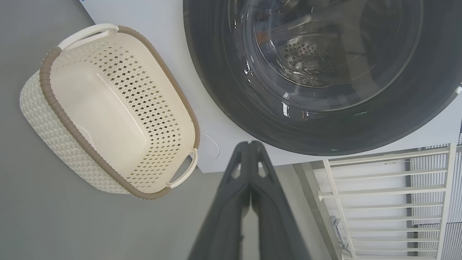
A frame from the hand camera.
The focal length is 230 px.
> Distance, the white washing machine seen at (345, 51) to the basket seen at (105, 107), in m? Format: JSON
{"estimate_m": 0.486}
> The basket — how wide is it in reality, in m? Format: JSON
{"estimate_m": 0.275}
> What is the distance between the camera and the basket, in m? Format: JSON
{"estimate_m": 0.468}
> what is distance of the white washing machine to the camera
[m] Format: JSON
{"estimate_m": 0.385}
